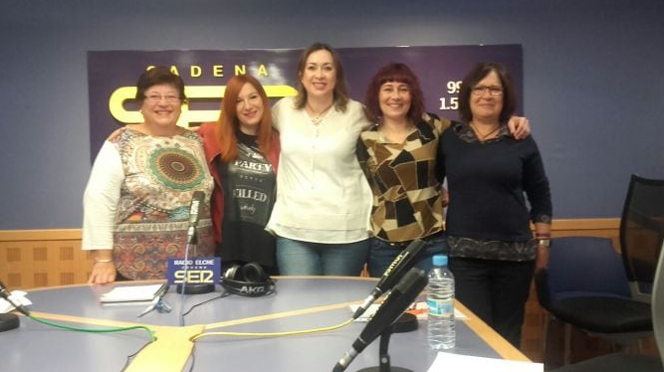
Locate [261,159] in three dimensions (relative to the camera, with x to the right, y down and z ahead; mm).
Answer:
(-301, -112, 2654)

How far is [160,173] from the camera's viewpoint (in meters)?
2.45

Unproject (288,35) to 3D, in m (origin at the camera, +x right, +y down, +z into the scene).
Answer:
(-0.25, -0.86, 3.55)

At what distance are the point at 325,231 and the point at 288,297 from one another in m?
0.52

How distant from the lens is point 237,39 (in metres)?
3.54

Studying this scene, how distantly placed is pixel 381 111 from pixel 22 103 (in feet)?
7.10

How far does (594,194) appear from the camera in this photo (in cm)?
364

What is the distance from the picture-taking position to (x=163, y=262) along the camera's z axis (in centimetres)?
246

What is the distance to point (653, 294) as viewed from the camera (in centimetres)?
160

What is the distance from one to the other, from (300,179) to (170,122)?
579 mm

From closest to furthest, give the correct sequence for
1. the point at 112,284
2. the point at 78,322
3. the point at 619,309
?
the point at 78,322 < the point at 112,284 < the point at 619,309

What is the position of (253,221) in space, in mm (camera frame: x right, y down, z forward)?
(-329, 148, 2607)

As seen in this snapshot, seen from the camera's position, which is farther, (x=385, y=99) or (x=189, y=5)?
(x=189, y=5)

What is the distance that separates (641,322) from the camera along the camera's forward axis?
275 cm

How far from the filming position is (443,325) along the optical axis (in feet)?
4.97

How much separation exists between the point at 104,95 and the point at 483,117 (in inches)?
84.4

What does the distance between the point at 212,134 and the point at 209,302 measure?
933 mm

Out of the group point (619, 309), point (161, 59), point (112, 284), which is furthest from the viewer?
point (161, 59)

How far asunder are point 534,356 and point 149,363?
2920 millimetres

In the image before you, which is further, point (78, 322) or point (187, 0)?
point (187, 0)

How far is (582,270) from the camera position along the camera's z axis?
10.8ft

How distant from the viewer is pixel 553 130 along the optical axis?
11.9 ft

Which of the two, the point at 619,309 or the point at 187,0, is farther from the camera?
the point at 187,0
